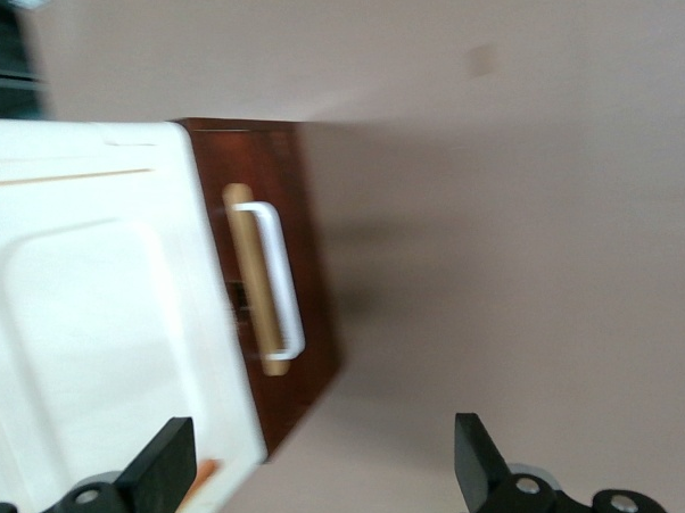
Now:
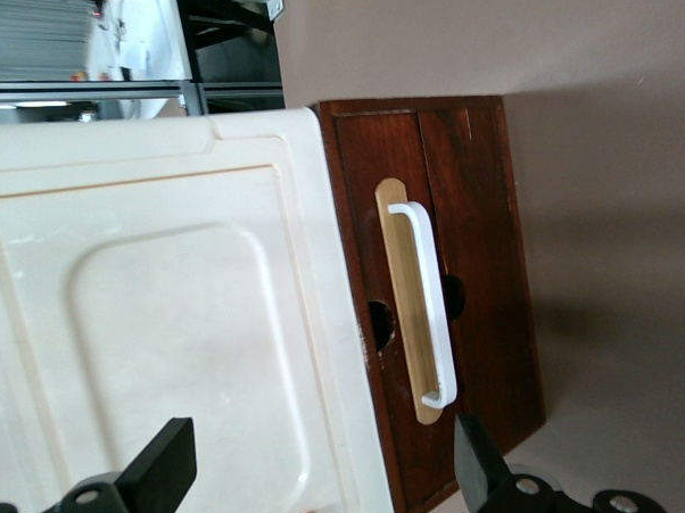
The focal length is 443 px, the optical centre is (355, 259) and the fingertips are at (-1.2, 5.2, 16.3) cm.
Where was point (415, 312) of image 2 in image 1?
[261, 288]
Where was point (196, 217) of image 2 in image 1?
[96, 213]
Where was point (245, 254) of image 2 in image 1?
[137, 244]
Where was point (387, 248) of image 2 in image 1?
[234, 238]
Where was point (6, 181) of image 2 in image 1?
out of view
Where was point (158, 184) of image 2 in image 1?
[63, 182]
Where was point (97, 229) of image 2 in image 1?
[14, 223]
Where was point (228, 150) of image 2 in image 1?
[117, 155]
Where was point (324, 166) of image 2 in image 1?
[196, 172]
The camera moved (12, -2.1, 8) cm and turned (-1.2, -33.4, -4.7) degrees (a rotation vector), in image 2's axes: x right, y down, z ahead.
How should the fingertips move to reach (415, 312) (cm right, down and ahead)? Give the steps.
Match in image 1: (261, 288)
Lens distortion: small
With the camera's turn undone = (261, 288) rotated by (1.2, 33.4, 4.7) degrees = (527, 283)
Disparity in x = 527 - 415 = 112 px
Pixels from centre = 527 - 355 = 172 px
Depth = (focal length × move right - pixels from centre × move ahead) / disparity = (443 × 12 - 172 × 8) / 112 = (5316 - 1376) / 112 = 3940 / 112 = 35.2 cm
Right of the camera = (x - centre x) × depth / focal length = (415 - 355) × 35.2 / 443 = 4.8 cm
Down from the camera = (y - centre y) × depth / focal length = (312 - 259) × 35.2 / 443 = 4.2 cm
Offset = (right, down, depth) - fingertips = (4.8, 4.2, 35.2) - (-1.2, 5.2, 16.3) = (6.0, -1.0, 18.9) cm
Would closing now pinch that exact spot? no
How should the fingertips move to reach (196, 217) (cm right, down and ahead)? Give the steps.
Match in image 1: (96, 213)
Lens distortion: small
With the camera's turn undone = (96, 213) rotated by (1.2, 33.4, 4.7) degrees = (383, 202)
Disparity in x = 383 - 196 = 187 px
Pixels from centre = 383 - 355 = 28 px
Depth = (focal length × move right - pixels from centre × move ahead) / disparity = (443 × 12 - 28 × 8) / 187 = (5316 - 224) / 187 = 5092 / 187 = 27.2 cm
Right of the camera = (x - centre x) × depth / focal length = (196 - 355) × 27.2 / 443 = -9.8 cm
Down from the camera = (y - centre y) × depth / focal length = (217 - 259) × 27.2 / 443 = -2.6 cm
Offset = (right, down, depth) - fingertips = (-9.8, -2.6, 27.2) - (-1.2, 5.2, 16.3) = (-8.6, -7.8, 10.9) cm
Would closing now pinch that exact spot? no
